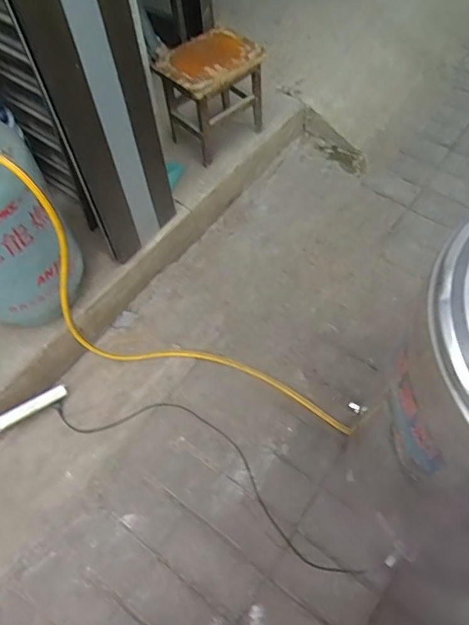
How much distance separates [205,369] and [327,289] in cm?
49.3

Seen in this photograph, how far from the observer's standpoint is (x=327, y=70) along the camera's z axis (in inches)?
75.24

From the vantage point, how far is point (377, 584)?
119.4cm

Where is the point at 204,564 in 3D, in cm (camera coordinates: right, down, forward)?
(-7.4, 62.4, 122.8)

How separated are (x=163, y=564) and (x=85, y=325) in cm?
68.1

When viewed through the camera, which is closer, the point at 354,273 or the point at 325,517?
the point at 325,517

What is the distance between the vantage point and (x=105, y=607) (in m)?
1.18

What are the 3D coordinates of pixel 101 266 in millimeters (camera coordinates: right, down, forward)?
(-399, -139, 1487)

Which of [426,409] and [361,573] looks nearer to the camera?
[426,409]

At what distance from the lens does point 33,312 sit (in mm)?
1274

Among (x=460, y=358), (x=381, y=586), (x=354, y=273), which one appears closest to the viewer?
(x=460, y=358)

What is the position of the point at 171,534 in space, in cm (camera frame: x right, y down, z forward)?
(-16.1, 56.6, 126.2)

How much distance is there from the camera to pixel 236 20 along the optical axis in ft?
6.98

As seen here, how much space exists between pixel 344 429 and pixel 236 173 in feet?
3.05

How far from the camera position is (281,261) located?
167.2cm

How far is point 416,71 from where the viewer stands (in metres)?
2.06

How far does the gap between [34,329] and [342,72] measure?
148.8 centimetres

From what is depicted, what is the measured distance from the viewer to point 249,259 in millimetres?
1659

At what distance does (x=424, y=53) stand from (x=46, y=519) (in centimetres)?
223.2

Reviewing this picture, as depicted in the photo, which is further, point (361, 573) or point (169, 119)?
point (169, 119)

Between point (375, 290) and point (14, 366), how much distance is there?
3.691 ft

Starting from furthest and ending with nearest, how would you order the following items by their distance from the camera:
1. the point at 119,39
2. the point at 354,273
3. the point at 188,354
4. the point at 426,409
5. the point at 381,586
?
the point at 354,273 > the point at 188,354 > the point at 381,586 > the point at 119,39 > the point at 426,409

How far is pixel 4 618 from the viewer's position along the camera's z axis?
1.18 m
